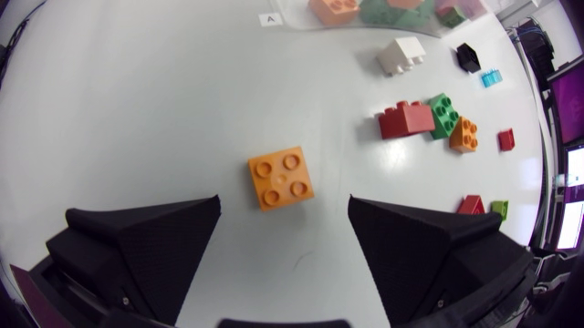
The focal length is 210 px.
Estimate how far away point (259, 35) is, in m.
0.146
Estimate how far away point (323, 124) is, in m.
0.143
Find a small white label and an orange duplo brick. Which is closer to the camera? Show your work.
Small white label: at (270, 19), depth ~ 15.0 cm
Orange duplo brick: at (278, 169), depth ~ 11.5 cm
Comparison: 11.5 < 15.0
Answer: orange duplo brick
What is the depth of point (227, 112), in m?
0.135
